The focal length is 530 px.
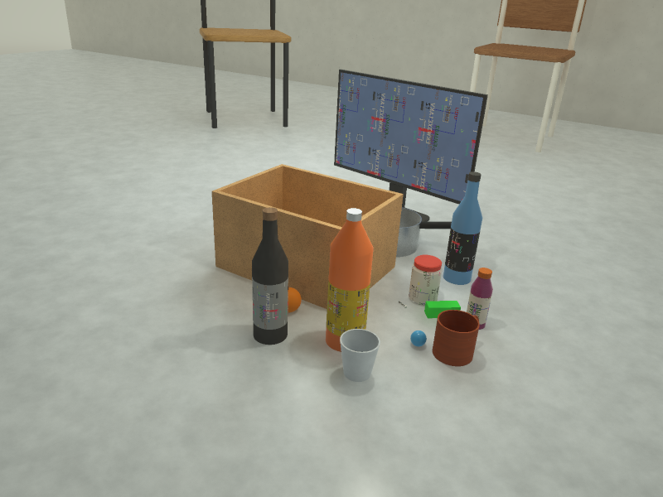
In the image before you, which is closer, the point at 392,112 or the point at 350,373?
the point at 350,373

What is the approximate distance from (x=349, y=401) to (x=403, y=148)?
0.958m

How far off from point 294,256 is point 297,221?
0.094m

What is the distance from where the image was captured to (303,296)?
1.330 m

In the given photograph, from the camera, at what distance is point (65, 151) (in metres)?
2.326

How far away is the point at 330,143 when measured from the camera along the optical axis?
104.45 inches

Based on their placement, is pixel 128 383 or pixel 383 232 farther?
pixel 383 232

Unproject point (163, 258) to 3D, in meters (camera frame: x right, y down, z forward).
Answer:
(-0.470, 0.027, 1.498)

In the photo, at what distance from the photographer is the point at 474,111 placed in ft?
5.010

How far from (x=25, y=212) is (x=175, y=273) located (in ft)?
2.228

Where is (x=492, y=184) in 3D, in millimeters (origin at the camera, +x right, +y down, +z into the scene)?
(667, -266, 2212)

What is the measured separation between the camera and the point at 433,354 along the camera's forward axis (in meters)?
1.157

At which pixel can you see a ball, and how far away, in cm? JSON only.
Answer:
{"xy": [418, 338], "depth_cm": 116.5}

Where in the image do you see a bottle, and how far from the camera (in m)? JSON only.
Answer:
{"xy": [481, 296], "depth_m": 1.215}

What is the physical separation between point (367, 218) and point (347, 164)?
26.65 inches

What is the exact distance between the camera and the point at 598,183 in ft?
7.512

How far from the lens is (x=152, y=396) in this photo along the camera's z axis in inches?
39.56

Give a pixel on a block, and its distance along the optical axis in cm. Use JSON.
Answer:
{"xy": [439, 306], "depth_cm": 128.1}

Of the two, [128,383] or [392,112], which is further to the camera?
[392,112]

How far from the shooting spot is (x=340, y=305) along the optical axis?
110.4cm
